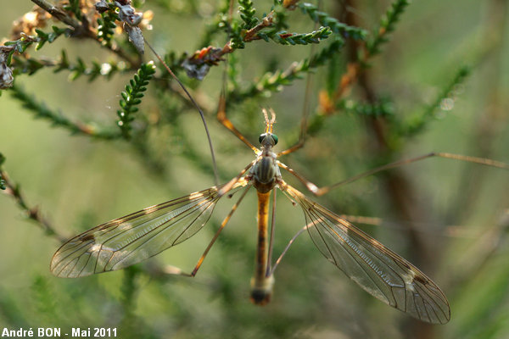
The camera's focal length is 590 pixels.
the dried flower bud at pixel [136, 37] distance from lens ... 4.3 centimetres
the crane fly camera distance ... 5.7 centimetres
the spot at pixel [156, 234] camera distance ... 5.3 centimetres
camera range to the spot at pixel [135, 236] ... 5.2 centimetres
distance from camera to the spot at pixel [115, 6] ... 4.3 centimetres
the spot at pixel [336, 235] depth from viewpoint ... 5.5 centimetres
the crane fly at pixel [264, 178] / the dried flower bud at pixel [136, 37] distance ... 1.9 centimetres
